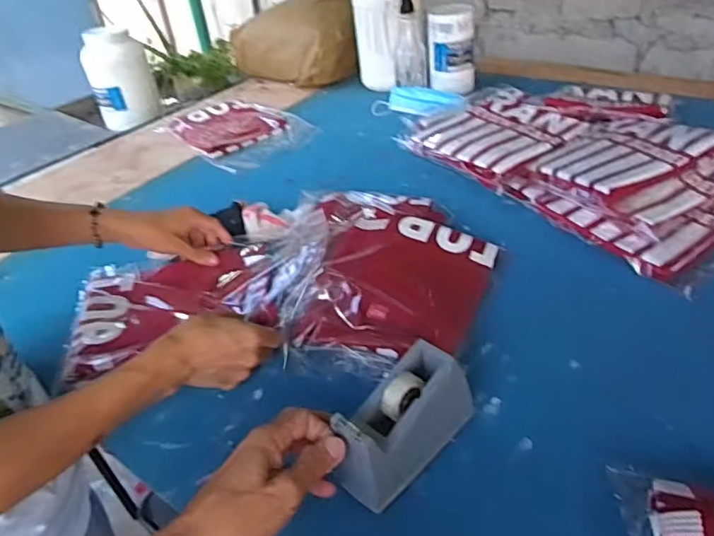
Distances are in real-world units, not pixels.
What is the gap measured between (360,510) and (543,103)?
0.793 m

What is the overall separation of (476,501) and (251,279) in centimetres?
36.4

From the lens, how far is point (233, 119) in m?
1.234

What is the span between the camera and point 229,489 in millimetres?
387

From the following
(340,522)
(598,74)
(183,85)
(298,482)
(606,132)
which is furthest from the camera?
(183,85)

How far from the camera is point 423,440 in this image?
0.493 m

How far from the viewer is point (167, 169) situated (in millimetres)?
1098

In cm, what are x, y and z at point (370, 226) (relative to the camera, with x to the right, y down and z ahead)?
(1.8, -5.7, 76.1)

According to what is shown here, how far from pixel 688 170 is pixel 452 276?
397 millimetres

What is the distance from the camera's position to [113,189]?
1.046 m

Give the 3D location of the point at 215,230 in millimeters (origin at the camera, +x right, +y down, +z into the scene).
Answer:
(-200, -53, 787)

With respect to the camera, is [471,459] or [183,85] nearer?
[471,459]

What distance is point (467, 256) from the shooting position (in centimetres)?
71.9

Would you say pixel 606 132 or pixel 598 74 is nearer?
pixel 606 132

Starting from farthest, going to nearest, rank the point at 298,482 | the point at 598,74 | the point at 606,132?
the point at 598,74 → the point at 606,132 → the point at 298,482

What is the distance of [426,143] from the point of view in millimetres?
933

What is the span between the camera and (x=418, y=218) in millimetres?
761

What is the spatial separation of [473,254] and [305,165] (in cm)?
42.8

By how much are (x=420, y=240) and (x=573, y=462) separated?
13.15 inches

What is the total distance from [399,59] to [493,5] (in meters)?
0.538

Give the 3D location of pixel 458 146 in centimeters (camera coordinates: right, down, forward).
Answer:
(16.7, -20.1, 91.5)

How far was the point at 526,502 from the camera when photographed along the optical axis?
480 mm

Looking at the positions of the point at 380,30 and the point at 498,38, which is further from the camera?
the point at 498,38
